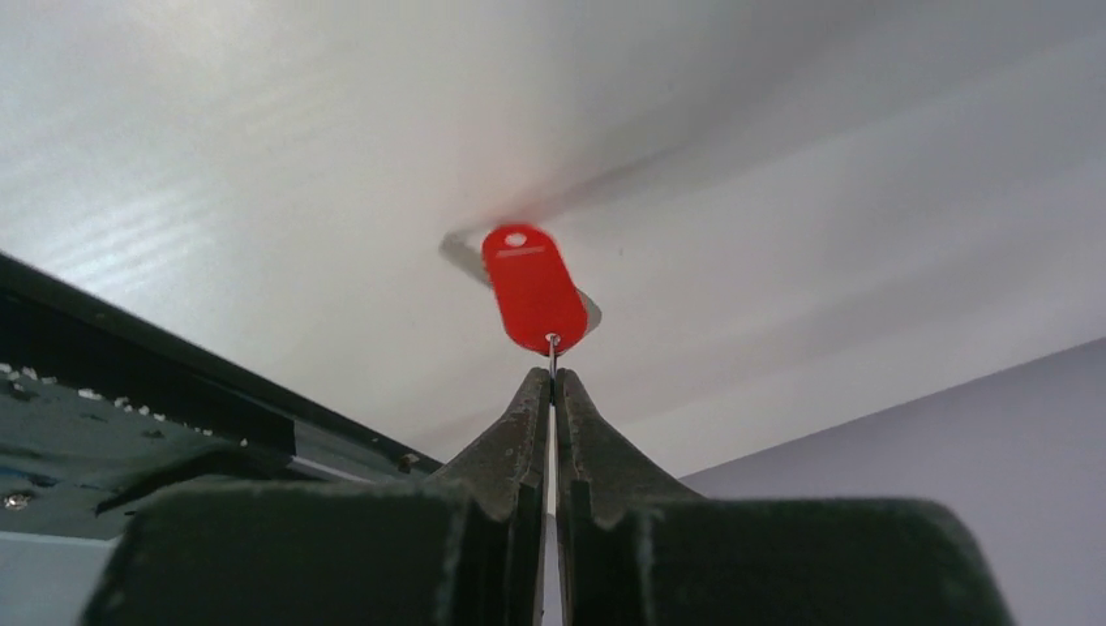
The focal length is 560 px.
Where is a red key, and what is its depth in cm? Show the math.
Position in the image: (543, 312)
Edges: (498, 305), (567, 272)
Size in pixels = sqrt((567 - 498)^2 + (305 - 272)^2) = 76 px
True size ≈ 2.1 cm
Distance = focal length * true size / size in pixels = 560 * 2.1 / 76 = 15.5 cm
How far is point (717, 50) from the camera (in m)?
0.13
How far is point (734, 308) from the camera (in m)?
0.25
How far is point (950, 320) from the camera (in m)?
0.34
